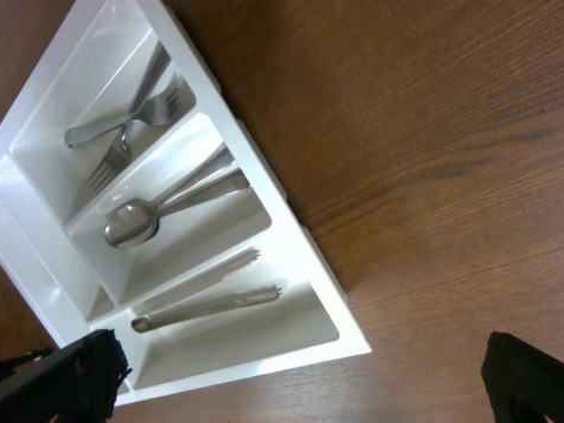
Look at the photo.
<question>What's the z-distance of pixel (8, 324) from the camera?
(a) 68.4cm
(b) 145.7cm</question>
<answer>a</answer>
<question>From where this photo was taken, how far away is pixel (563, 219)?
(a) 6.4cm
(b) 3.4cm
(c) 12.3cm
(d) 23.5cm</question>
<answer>d</answer>
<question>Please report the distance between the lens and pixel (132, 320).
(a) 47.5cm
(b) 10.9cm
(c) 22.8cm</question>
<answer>a</answer>
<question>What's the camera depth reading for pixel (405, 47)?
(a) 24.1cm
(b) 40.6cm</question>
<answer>a</answer>
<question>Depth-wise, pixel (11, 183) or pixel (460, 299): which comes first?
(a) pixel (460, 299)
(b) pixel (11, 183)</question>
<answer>a</answer>
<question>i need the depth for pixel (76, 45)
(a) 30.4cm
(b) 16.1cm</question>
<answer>a</answer>
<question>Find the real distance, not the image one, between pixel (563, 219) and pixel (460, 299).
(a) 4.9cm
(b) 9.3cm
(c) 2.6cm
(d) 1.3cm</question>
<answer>b</answer>
